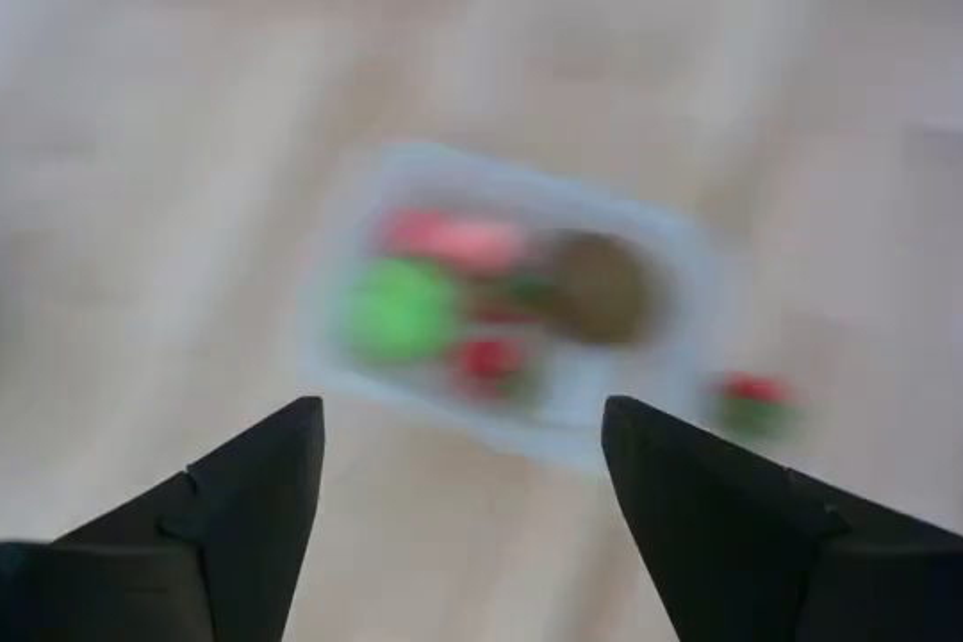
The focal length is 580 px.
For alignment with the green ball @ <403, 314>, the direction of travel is left.
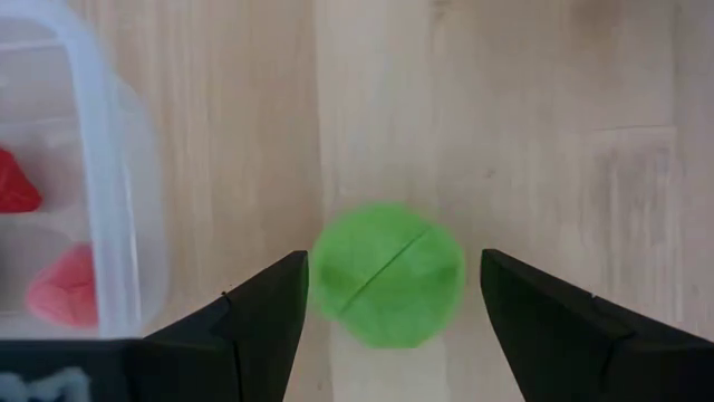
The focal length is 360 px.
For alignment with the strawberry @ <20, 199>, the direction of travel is left.
